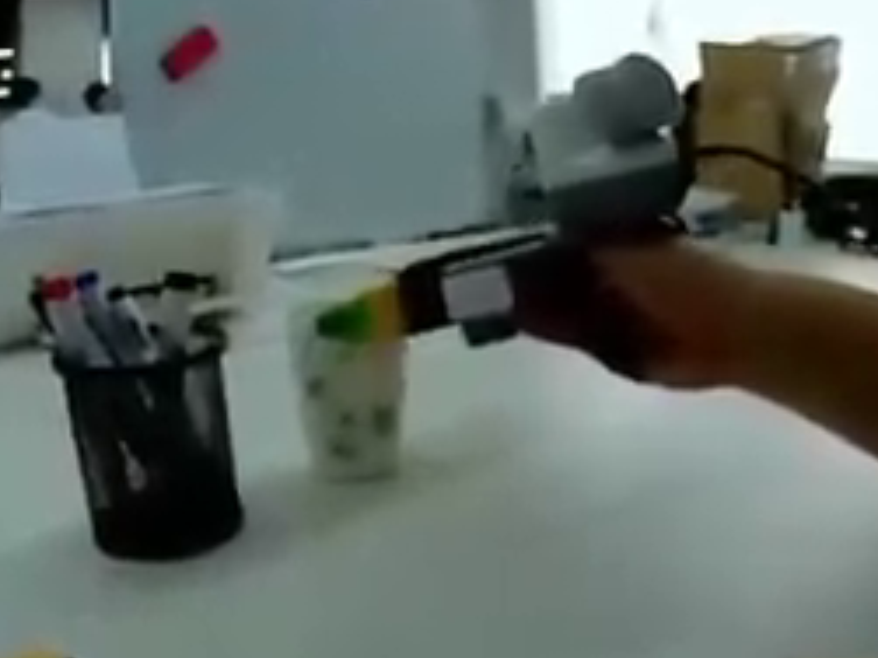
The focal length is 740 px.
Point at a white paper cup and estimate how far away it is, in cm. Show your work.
Location: (344, 379)
Endpoints: (299, 383), (404, 383)
Size in pixels = 404 - 299 = 105 px
True size ≈ 5.8 cm
Depth = focal length × true size / size in pixels = 740 × 5.8 / 105 = 40.9 cm
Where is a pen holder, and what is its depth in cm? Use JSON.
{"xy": [152, 425], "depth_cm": 31.7}
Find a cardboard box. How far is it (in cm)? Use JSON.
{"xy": [764, 85], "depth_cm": 146.2}
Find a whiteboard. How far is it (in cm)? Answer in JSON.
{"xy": [337, 92], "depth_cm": 139.8}
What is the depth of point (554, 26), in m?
2.96
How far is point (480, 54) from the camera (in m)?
1.62
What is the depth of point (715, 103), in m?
1.57
